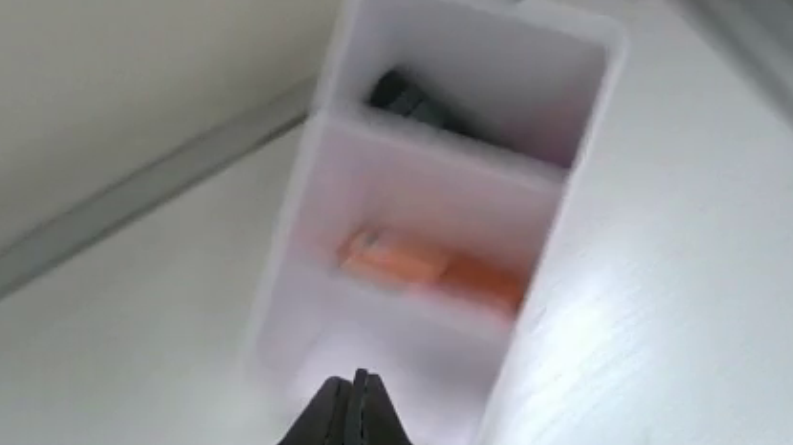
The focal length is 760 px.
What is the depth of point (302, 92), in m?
0.421
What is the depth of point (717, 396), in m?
0.345
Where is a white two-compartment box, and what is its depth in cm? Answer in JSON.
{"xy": [528, 71], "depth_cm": 28.3}
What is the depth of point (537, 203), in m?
0.277
